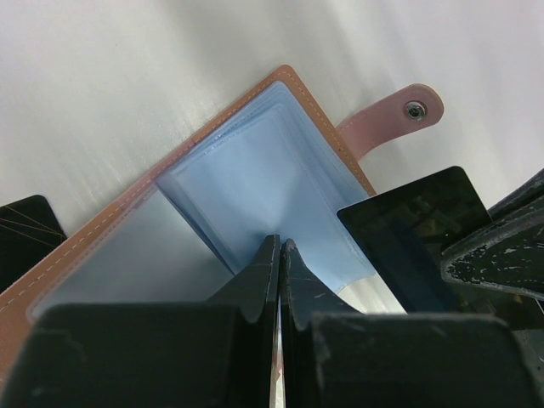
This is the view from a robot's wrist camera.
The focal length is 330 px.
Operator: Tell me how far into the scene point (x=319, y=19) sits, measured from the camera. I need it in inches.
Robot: 6.4 inches.
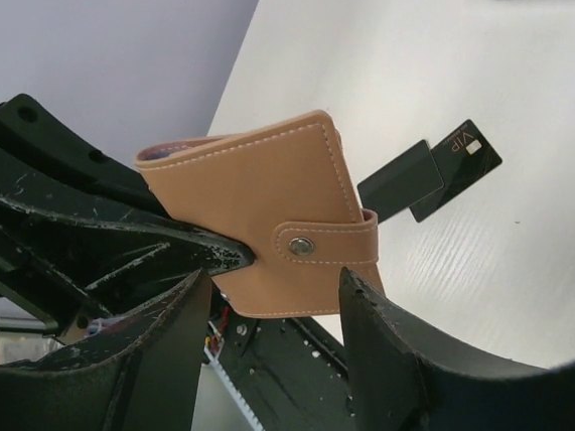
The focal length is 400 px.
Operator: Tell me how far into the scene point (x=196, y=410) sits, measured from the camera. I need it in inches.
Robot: 21.4 inches.
